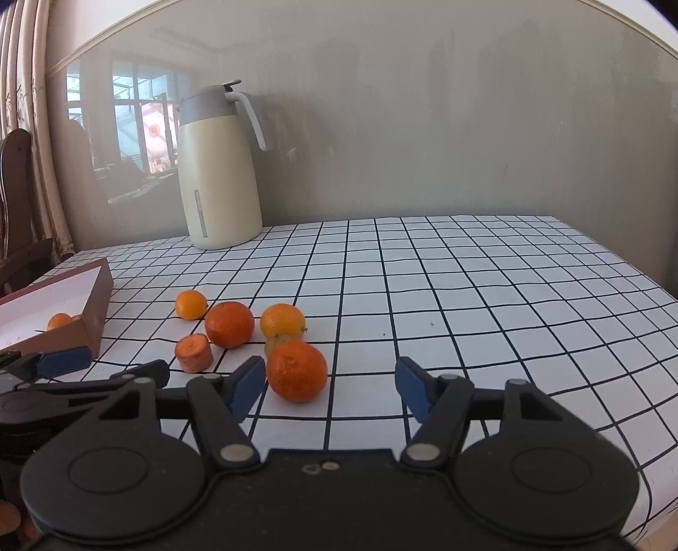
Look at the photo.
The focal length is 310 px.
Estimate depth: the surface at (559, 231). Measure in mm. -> 445 mm
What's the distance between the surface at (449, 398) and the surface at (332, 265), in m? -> 0.324 m
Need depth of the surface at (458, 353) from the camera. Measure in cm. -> 22.3 cm
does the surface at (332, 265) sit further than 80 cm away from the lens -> no
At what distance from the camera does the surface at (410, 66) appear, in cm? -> 45.4 cm
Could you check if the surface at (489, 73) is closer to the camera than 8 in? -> no
